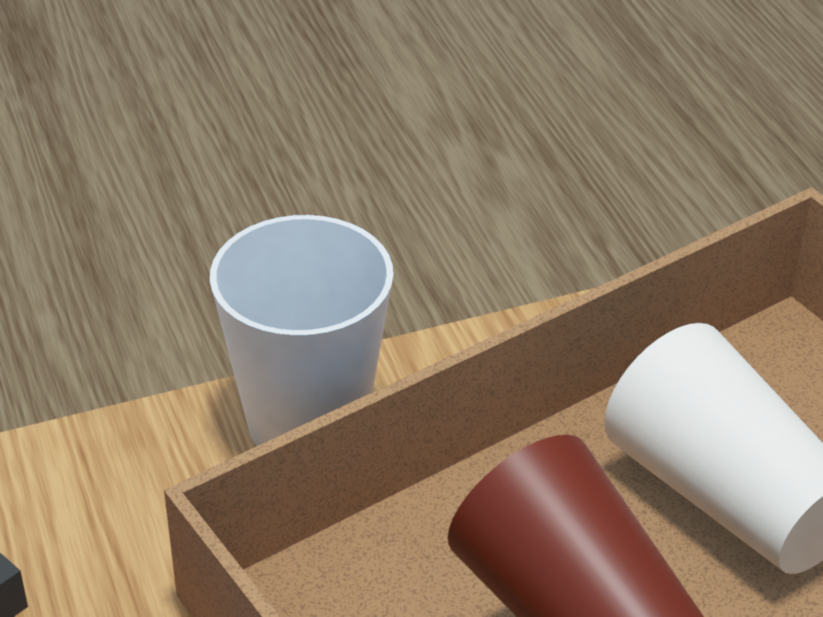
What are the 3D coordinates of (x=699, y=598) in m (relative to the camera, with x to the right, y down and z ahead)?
(0.138, 0.139, 0.863)

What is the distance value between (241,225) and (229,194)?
0.222ft

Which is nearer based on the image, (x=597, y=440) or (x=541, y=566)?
(x=541, y=566)

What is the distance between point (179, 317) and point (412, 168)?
16.02 inches

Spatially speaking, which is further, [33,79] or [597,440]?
[33,79]

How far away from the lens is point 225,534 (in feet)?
2.786

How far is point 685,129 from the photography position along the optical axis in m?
2.451

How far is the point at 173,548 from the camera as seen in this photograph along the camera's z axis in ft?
2.748

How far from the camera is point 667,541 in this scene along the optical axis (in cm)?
89.0

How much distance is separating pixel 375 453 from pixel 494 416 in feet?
0.244

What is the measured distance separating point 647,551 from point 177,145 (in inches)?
68.51

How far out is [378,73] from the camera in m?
2.543

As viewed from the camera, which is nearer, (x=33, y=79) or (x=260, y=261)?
(x=260, y=261)

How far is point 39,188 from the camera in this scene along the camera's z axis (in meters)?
2.340

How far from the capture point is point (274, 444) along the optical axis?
83.7cm

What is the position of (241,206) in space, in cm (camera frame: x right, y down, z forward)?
(-21.9, -13.0, 231.7)

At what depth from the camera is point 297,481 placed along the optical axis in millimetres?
858

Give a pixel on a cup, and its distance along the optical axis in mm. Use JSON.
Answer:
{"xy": [298, 296], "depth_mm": 939}
